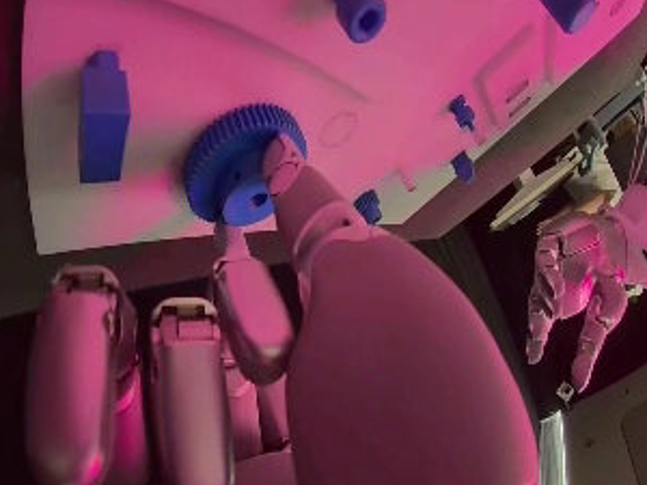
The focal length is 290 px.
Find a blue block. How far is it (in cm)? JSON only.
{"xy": [106, 115], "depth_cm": 5.5}
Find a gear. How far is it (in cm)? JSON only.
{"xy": [244, 160], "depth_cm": 11.5}
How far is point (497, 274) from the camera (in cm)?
239.7
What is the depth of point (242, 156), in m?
0.115
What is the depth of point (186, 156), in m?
0.115
